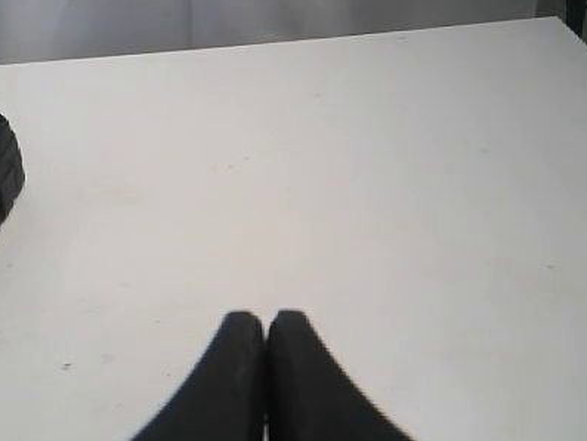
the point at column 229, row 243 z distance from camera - 42.8 cm
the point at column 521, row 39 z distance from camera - 63.4 cm
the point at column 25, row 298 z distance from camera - 39.5 cm
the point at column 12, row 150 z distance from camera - 45.4 cm
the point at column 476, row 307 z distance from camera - 38.1 cm
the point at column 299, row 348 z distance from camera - 10.2 cm
